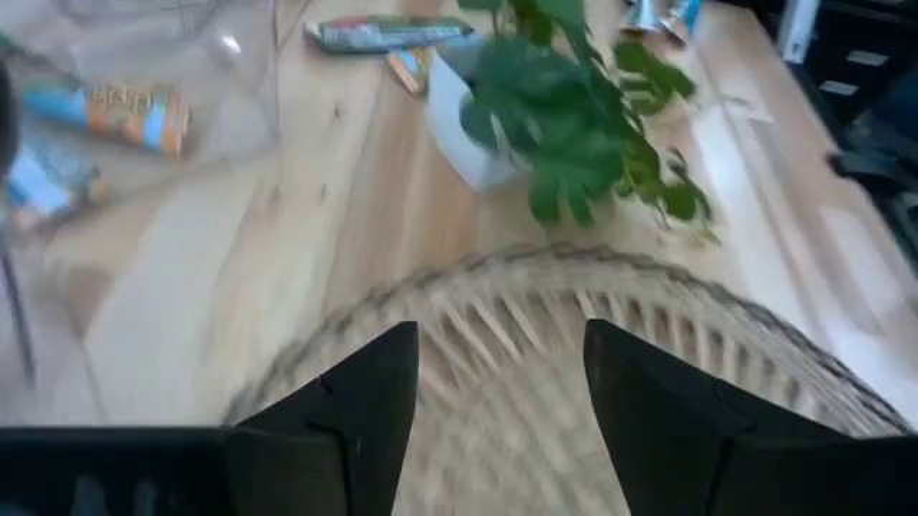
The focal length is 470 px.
Are you pointing at the potted sprig closely enough that the miss is under 40 millimetres?
Answer:
no
